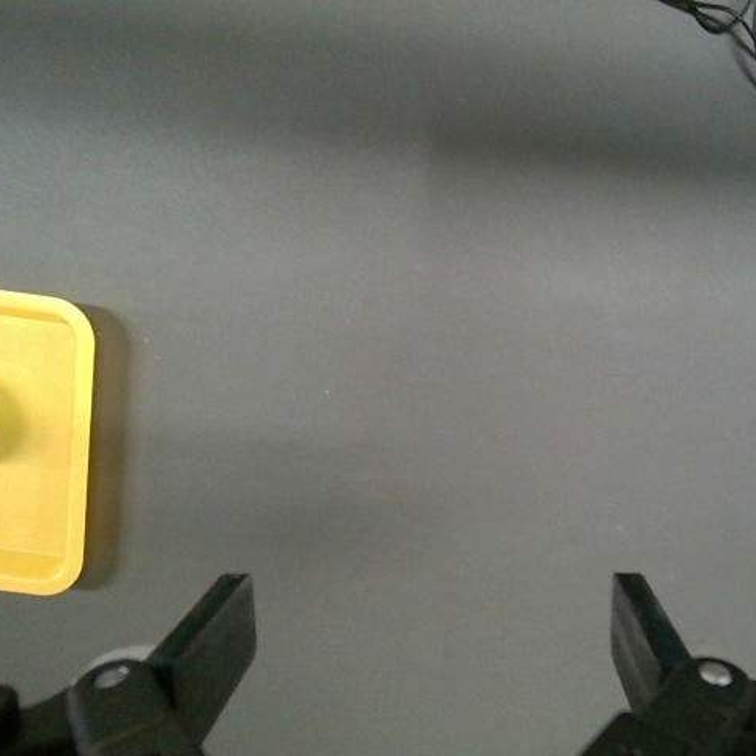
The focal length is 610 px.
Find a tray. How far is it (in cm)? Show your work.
Location: (21, 345)
Opposite edges: (23, 293), (23, 591)
Size in the image = 591 - 293 = 298 px
True size ≈ 26.4 cm
Depth = focal length × true size / size in the image = 610 × 26.4 / 298 = 54.0 cm
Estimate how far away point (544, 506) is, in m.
0.55
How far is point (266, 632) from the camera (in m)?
0.57
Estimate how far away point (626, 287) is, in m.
0.53
